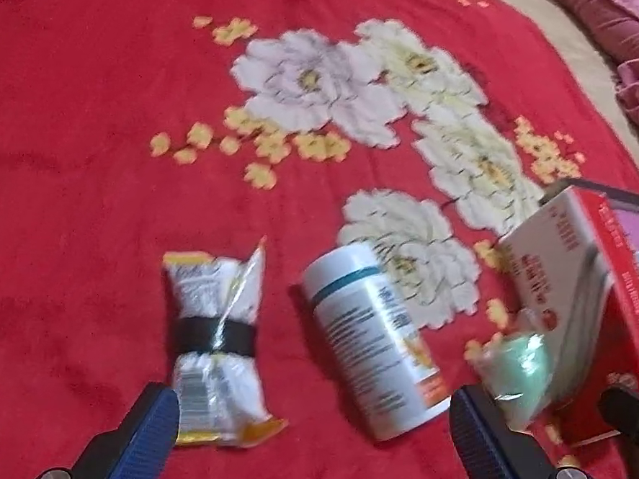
[request] Point to a white crumpled snack packet.
[reply] column 215, row 344
[request] Please check if the white bottle at column 372, row 341's width goes beyond 3 centimetres. Write 1 for yes and 0 for no.
[reply] 1
